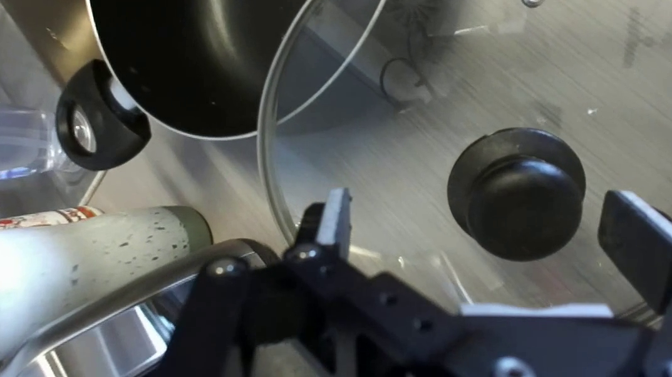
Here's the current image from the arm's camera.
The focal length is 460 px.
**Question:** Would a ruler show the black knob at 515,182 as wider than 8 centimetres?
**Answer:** nope

